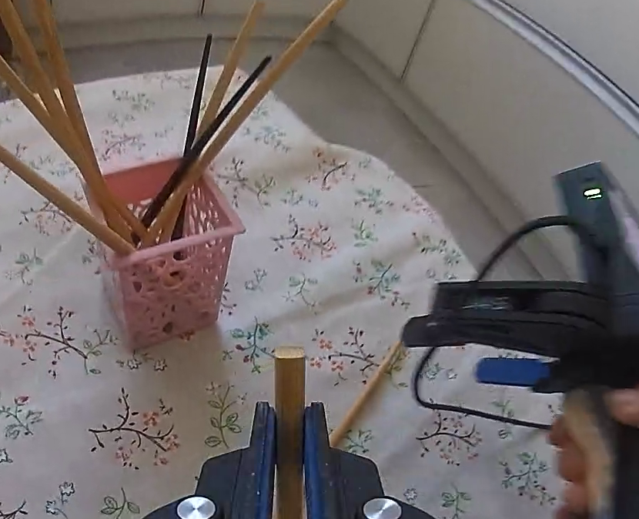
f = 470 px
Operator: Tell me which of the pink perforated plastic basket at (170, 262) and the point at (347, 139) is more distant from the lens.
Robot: the point at (347, 139)
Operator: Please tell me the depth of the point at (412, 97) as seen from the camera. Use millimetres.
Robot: 1146 millimetres
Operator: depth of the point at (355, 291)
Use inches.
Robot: 15.2 inches
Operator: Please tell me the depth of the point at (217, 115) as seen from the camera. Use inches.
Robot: 11.1 inches
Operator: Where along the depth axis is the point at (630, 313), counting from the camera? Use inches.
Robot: 6.1 inches
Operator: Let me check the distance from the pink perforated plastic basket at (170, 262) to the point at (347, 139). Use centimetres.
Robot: 84.9 centimetres
